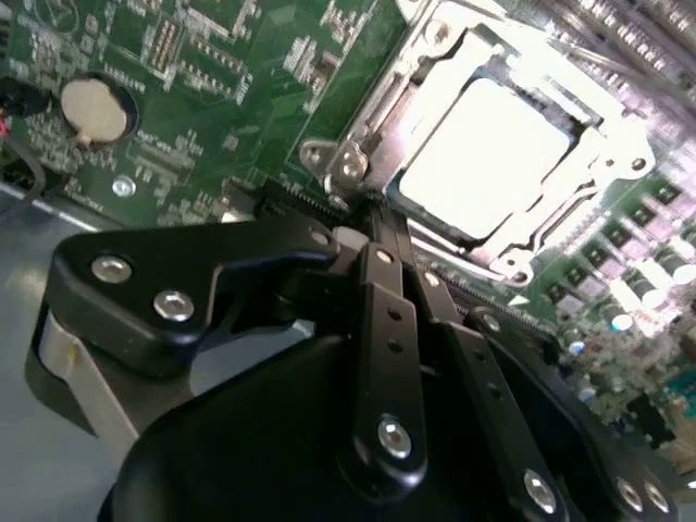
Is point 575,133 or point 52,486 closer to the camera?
point 575,133

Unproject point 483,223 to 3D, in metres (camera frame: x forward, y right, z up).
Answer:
(0.151, 0.048, 0.012)

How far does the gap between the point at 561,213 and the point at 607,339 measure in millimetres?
76

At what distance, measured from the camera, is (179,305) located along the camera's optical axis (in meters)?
0.075

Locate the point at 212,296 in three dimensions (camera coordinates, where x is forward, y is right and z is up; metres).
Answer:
(0.081, -0.025, -0.007)

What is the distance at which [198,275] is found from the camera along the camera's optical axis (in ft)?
0.274

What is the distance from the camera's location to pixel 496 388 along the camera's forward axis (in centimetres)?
8.7

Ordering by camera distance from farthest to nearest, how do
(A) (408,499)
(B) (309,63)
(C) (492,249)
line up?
1. (C) (492,249)
2. (B) (309,63)
3. (A) (408,499)

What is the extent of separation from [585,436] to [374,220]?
0.083 meters

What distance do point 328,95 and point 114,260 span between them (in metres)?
0.086

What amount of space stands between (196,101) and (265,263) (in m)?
0.071

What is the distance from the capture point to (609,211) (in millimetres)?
154

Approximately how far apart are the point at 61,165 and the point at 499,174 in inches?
5.98

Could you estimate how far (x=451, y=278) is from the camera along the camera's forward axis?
0.173m

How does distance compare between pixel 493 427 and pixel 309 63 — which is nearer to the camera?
pixel 493 427

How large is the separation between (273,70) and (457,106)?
57 millimetres

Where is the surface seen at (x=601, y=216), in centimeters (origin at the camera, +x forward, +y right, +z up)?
(15.6, 9.3, 1.5)

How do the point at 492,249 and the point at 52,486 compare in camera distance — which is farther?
the point at 52,486

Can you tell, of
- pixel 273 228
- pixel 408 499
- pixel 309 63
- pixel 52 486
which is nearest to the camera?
pixel 408 499

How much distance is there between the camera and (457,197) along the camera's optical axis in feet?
0.476

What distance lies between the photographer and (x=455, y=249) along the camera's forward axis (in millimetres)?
160

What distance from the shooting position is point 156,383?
7.2 cm

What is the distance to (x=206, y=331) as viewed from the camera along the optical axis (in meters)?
0.075
